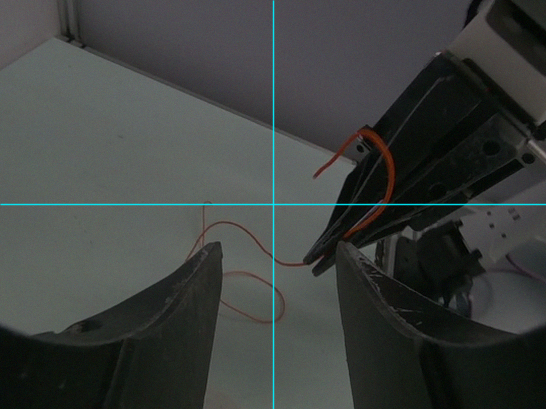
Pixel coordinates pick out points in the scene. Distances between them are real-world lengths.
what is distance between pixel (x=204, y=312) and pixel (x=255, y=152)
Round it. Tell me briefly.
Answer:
Approximately 63cm.
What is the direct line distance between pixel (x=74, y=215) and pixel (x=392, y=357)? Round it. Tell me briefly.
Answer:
roughly 56cm
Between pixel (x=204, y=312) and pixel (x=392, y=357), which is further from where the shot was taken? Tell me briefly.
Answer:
I think pixel (x=204, y=312).
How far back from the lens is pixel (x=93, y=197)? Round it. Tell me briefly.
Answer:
Maybe 57cm.
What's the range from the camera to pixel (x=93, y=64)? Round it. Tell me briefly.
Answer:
75cm.
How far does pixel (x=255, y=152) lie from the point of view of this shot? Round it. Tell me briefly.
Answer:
It's roughly 73cm from the lens.
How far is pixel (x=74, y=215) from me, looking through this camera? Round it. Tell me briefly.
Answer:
About 55cm.
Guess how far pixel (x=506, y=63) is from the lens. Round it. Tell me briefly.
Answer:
The camera is 19cm from pixel (x=506, y=63).
